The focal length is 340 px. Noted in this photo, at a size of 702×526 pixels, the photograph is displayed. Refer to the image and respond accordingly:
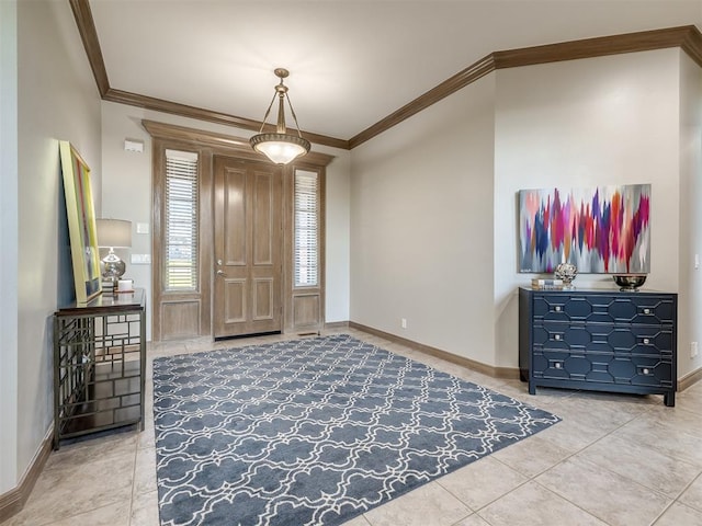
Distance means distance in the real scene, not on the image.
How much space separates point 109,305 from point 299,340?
2.86 meters

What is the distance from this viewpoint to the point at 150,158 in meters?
4.31

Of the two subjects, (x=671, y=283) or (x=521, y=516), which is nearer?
(x=521, y=516)

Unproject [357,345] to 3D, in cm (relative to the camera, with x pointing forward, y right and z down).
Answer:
(456, 8, 110)

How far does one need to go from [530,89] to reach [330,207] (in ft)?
10.6

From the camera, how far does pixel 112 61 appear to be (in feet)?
11.4

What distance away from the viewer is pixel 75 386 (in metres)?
2.52

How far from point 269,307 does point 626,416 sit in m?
4.24

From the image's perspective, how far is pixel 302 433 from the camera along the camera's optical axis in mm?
2258

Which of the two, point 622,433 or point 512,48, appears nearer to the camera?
point 622,433

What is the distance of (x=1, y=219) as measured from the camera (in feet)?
5.01

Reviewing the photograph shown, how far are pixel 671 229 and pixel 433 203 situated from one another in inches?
84.6

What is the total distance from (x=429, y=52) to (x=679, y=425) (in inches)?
143

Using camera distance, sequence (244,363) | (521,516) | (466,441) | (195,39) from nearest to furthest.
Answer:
(521,516)
(466,441)
(195,39)
(244,363)

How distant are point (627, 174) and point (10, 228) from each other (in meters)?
4.30

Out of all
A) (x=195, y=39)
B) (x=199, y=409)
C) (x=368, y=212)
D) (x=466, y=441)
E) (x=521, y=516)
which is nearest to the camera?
(x=521, y=516)

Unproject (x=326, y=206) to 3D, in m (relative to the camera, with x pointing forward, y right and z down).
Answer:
(5.61, -0.40, -0.92)

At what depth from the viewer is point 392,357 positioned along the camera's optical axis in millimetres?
3992

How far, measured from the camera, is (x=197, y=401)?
2.74 meters

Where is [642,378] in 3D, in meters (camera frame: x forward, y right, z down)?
(2.70, 2.30, 0.91)

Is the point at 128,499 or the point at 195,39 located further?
the point at 195,39

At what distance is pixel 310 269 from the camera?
554 cm

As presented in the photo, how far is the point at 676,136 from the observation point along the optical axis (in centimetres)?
291
